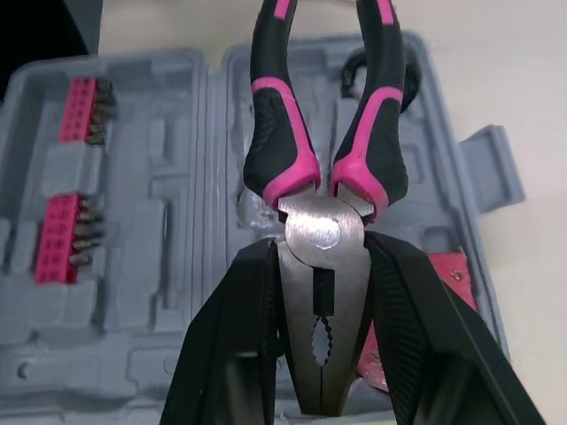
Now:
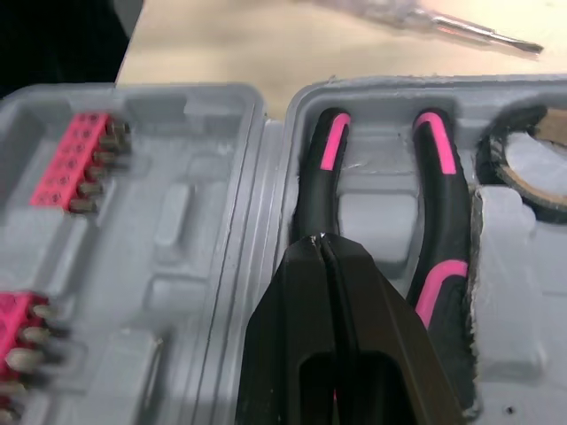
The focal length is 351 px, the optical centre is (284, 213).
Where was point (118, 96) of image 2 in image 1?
[100, 63]
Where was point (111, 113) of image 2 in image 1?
[97, 76]
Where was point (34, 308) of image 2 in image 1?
[82, 202]
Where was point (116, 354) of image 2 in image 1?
[141, 217]
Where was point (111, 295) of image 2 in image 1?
[126, 193]
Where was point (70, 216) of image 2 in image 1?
[89, 146]
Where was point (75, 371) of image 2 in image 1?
[115, 236]
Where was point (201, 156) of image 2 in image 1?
[168, 100]
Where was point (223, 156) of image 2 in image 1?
[184, 98]
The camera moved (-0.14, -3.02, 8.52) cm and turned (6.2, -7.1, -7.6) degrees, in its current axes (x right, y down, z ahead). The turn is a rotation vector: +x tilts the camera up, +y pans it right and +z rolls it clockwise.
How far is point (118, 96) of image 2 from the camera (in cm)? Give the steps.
In image 1: (100, 63)
Lens distortion: small
Corrected for the turn = (100, 63) rotated by (-6.2, 7.1, 7.6) degrees = (175, 94)
Shift in x = 175 − 118 = 57 px
Pixels from centre = 175 − 284 = -109 px
Depth = (focal length × move right − pixels from centre × move ahead) ÷ shift = (351 × (-0.14) − (-109) × 8.52) ÷ 57 = (-49.14 − (-928.68)) ÷ 57 = 879.54 ÷ 57 = 15.4 cm
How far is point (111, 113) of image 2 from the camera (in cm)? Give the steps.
In image 1: (97, 76)
Lens distortion: small
Corrected for the turn = (97, 76) rotated by (-6.2, 7.1, 7.6) degrees = (170, 105)
Shift in x = 170 − 111 = 59 px
Pixels from centre = 170 − 284 = -114 px
Depth = (focal length × move right − pixels from centre × move ahead) ÷ shift = (351 × (-0.14) − (-114) × 8.52) ÷ 59 = (-49.14 − (-971.28)) ÷ 59 = 922.14 ÷ 59 = 15.6 cm
